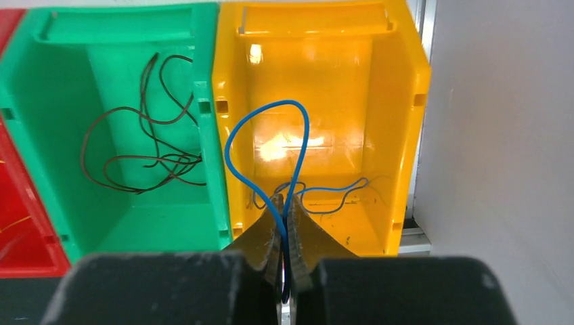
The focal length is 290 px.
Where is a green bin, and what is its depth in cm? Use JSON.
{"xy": [78, 53], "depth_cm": 21.0}
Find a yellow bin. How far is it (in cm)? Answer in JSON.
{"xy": [327, 54], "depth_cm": 22.5}
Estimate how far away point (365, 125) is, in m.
0.25
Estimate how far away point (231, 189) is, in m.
0.19
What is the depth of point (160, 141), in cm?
25.0
